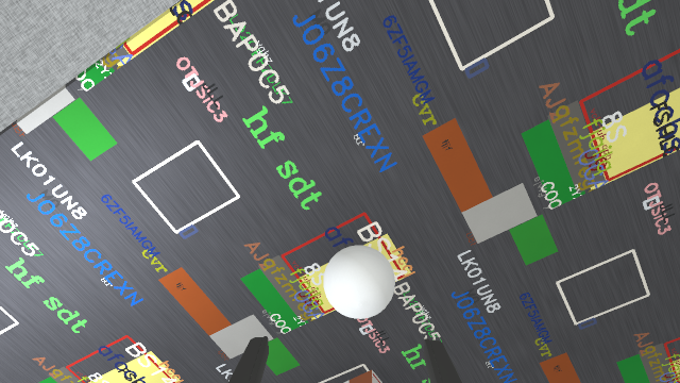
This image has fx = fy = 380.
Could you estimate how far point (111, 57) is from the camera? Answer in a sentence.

From the lens, point (111, 57) is about 20.2 cm away.

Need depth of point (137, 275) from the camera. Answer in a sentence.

Point (137, 275) lies at roughly 25.4 cm from the camera.

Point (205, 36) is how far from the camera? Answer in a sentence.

Point (205, 36) has a depth from the camera of 19.7 cm.

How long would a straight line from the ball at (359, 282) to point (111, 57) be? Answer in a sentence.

Measured point to point, the ball at (359, 282) and point (111, 57) are 17.9 cm apart.

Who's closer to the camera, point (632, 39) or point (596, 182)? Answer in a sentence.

Of point (632, 39) and point (596, 182), nearest the camera position is point (632, 39).

